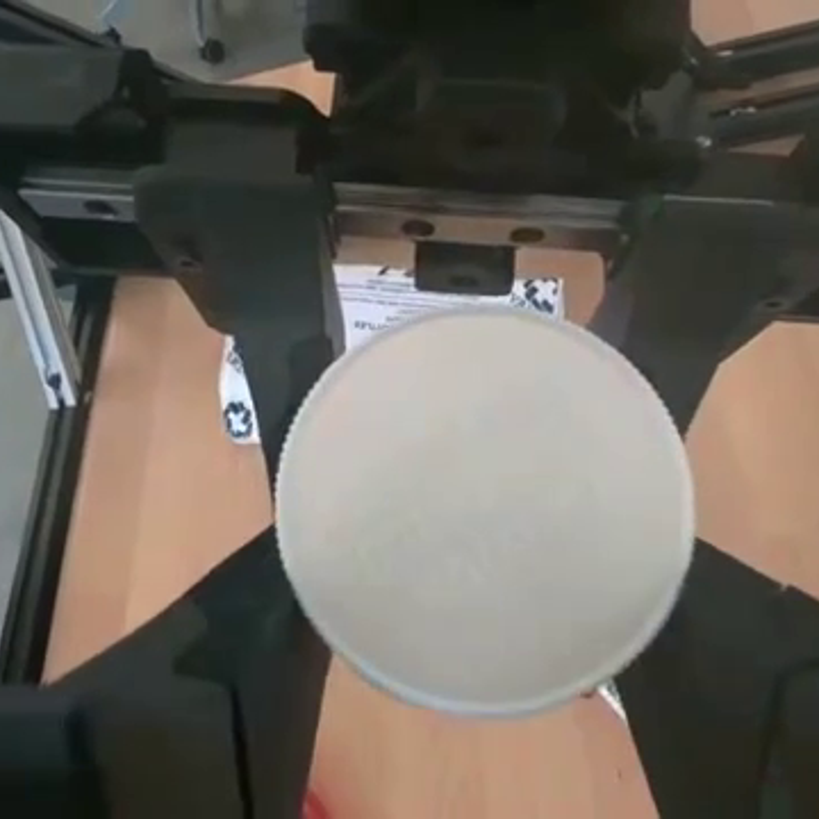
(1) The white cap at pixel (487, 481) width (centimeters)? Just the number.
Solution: 4.2
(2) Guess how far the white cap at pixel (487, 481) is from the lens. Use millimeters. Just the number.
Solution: 77
